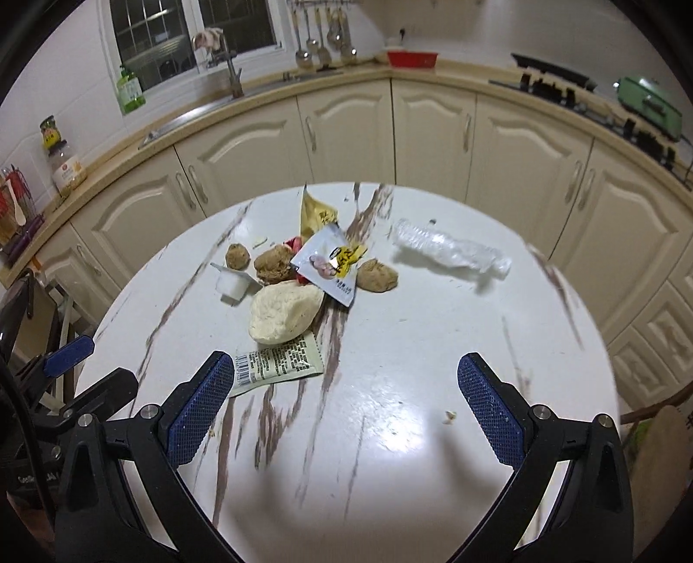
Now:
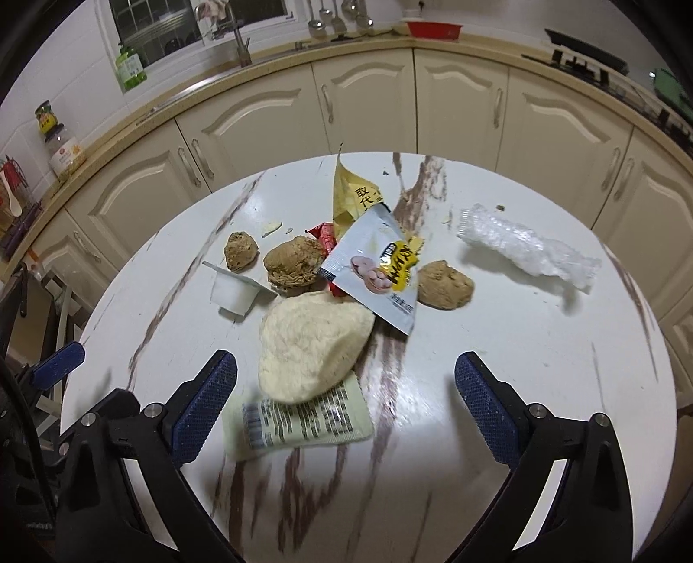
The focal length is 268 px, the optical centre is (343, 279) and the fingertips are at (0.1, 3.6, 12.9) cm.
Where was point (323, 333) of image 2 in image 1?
[289, 298]
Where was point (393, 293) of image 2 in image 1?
[337, 279]
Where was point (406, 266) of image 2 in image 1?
[348, 262]
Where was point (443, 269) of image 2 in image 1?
[373, 264]
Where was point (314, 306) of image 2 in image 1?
[285, 286]
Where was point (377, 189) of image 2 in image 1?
[334, 212]
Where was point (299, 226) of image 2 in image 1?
[279, 240]
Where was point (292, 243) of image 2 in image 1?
[273, 249]
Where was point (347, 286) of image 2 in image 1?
[306, 274]
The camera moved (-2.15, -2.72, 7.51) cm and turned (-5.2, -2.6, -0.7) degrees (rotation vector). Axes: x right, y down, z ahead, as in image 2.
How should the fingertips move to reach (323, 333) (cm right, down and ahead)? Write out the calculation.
Match in image 1: (289, 298)
Lens distortion: small
Corrected for the turn = (289, 298) rotated by (5.2, 2.6, 0.7) degrees = (302, 273)
Shift in y = 273 − 333 = -60 px
Pixels from centre = 273 − 279 = -6 px
Depth = (focal length × move down − pixels from centre × move ahead) / shift = (268 × (-2.72) − (-6) × 7.51) / (-60) = (-728.96 − (-45.06)) / (-60) = -683.9 / (-60) = 11.4 cm
Right of the camera = (x − centre x) × depth / focal length = (323 − 343) × 11.4 / 268 = -0.9 cm
Down from the camera = (y − centre y) × depth / focal length = (333 − 279) × 11.4 / 268 = 2.3 cm
From the fingertips = (right, down, depth) − fingertips = (-0.9, 2.3, 11.4) − (0.1, 3.6, 12.9) = (-1.0, -1.3, -1.5) cm
Between the fingers? maybe
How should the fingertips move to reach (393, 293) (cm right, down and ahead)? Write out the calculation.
Match in image 1: (337, 279)
Lens distortion: small
Corrected for the turn = (337, 279) rotated by (5.2, 2.6, 0.7) degrees = (349, 255)
Shift in x = 349 − 393 = -44 px
Pixels from centre = 349 − 343 = 6 px
Depth = (focal length × move right − pixels from centre × move ahead) / shift = (268 × (-2.15) − 6 × 7.51) / (-44) = (-576.2 − 45.06) / (-44) = -621.26 / (-44) = 14.1 cm
Right of the camera = (x − centre x) × depth / focal length = (393 − 343) × 14.1 / 268 = 2.6 cm
Down from the camera = (y − centre y) × depth / focal length = (293 − 279) × 14.1 / 268 = 0.7 cm
From the fingertips = (right, down, depth) − fingertips = (2.6, 0.7, 14.1) − (0.1, 3.6, 12.9) = (2.5, -2.9, 1.2) cm
Between the fingers? no
